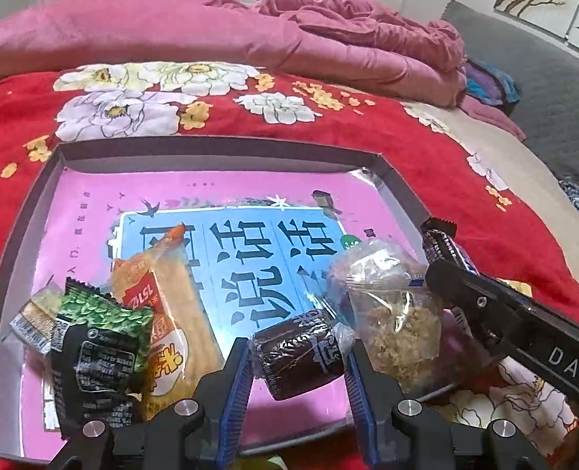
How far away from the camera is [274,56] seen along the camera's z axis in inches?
21.44

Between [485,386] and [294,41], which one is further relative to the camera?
[294,41]

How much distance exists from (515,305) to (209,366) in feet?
0.429

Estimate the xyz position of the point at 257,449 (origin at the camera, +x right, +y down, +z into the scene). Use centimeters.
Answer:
(-1.3, 8.1, 10.0)

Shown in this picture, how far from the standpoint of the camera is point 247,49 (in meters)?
0.515

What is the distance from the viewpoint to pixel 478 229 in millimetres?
304

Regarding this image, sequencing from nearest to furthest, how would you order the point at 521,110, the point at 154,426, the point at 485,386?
the point at 154,426, the point at 485,386, the point at 521,110

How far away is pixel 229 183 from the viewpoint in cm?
26.0

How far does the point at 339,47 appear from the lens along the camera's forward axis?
1.951 ft

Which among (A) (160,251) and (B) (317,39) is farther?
(B) (317,39)

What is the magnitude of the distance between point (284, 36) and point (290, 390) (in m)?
0.640

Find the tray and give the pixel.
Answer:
(15, 248)

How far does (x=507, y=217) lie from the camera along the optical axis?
0.352 m

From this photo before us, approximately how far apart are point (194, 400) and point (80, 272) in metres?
0.135

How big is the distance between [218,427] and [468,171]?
483 mm

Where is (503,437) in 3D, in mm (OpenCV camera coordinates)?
(54, 50, 54)

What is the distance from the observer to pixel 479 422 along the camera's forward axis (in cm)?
15.5

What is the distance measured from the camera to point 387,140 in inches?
14.96
